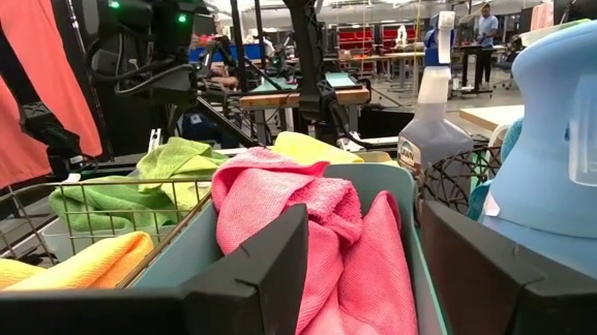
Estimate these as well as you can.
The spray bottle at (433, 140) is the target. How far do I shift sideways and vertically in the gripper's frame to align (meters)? right 0.123 meters, down 0.064 meters
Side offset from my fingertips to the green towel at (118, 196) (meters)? left 0.246 meters
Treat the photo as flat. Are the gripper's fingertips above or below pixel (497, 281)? above
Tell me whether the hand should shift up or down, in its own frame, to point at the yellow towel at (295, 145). down
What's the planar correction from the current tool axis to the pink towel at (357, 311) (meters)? right 0.012 meters, down 0.155 meters
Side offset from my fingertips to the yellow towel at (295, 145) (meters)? left 0.065 meters
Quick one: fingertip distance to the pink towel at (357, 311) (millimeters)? 200 millimeters
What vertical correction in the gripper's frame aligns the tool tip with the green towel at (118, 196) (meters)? down 0.105 meters
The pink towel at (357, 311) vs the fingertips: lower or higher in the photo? lower
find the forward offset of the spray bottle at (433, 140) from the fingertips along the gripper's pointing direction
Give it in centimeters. 32.6 centimeters
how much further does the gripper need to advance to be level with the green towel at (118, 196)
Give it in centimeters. 24.0 centimeters
